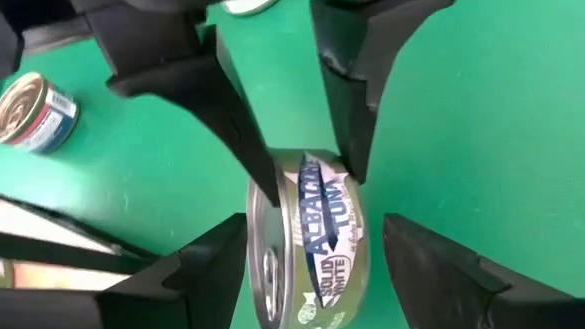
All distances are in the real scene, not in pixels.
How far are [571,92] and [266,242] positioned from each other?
0.592 feet

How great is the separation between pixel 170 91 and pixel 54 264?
11.4 centimetres

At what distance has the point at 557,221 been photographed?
0.513 feet

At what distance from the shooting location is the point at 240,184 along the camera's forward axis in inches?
9.42

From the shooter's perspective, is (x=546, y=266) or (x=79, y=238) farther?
(x=79, y=238)

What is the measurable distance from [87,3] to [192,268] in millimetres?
69

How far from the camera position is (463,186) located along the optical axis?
179 mm

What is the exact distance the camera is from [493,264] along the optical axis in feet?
0.22

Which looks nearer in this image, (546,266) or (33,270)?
(546,266)

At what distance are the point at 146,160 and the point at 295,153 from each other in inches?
8.01

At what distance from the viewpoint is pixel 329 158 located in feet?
0.45

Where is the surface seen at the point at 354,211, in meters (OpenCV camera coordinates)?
(0.024, 0.018, 0.124)

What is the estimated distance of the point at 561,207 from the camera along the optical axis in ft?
0.52

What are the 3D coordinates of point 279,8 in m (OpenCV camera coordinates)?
(-0.012, -0.143, 0.295)

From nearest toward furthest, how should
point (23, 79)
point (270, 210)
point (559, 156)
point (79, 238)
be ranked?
point (270, 210), point (559, 156), point (79, 238), point (23, 79)

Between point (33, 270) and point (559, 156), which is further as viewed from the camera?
point (33, 270)

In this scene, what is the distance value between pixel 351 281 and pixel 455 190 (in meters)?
0.09

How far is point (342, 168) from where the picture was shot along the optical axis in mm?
133

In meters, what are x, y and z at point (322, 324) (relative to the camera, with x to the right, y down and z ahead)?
(0.012, 0.062, 0.125)

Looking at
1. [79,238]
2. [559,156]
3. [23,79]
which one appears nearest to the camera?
[559,156]

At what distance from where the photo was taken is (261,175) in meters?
0.12

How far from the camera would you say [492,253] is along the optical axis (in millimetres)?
162

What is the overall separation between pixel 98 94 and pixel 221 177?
0.22m
